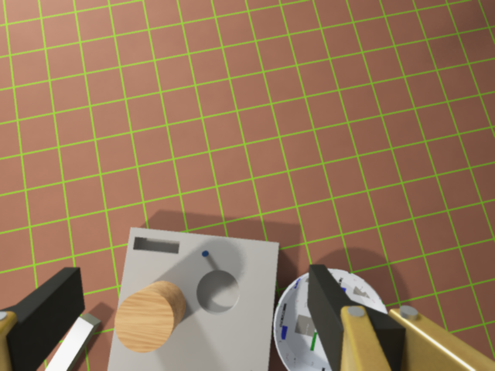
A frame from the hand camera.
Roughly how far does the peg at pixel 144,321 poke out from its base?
approximately 0.055 meters
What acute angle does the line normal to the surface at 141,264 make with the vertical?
approximately 0 deg
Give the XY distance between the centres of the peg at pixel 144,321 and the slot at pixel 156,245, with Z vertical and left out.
approximately 0.058 meters
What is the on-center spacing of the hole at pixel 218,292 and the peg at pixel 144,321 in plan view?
approximately 0.056 meters
